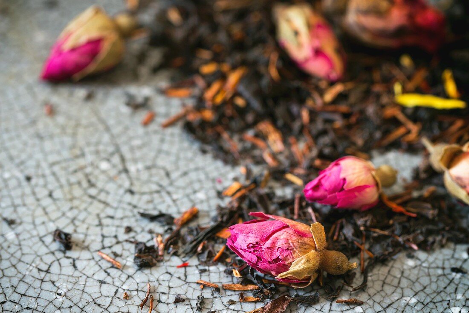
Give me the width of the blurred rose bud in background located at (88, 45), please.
1.3 centimetres

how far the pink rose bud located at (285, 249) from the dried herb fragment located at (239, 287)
1.3 centimetres

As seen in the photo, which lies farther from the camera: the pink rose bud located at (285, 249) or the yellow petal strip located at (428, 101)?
The yellow petal strip

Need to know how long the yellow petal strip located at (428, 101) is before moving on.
1.6 centimetres

